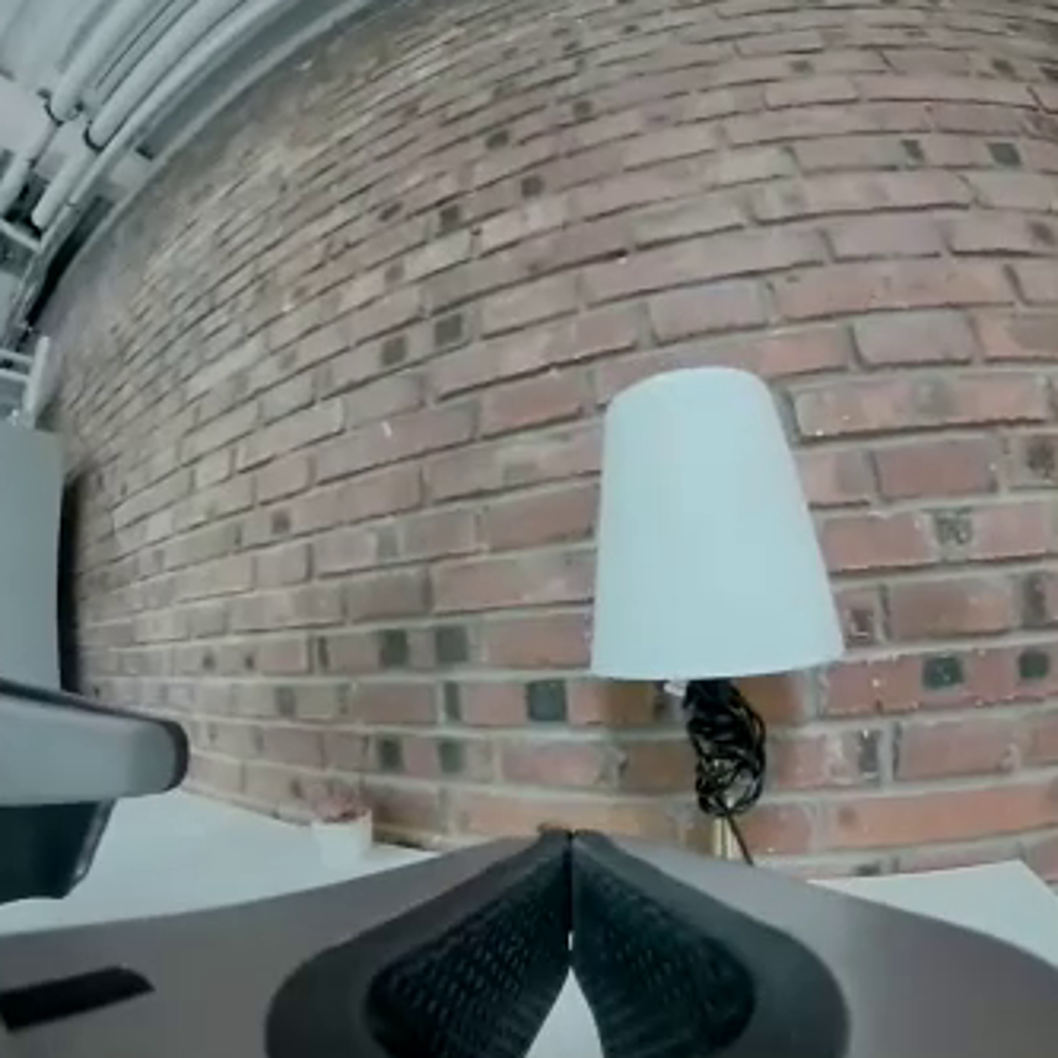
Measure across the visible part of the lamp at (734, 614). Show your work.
Real size ≈ 13.4 cm
Edges: (595, 614), (834, 614)
Apparent size = 834 − 595 = 239 px
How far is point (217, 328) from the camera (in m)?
0.679
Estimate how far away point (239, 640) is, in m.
0.609
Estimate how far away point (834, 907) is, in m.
0.068
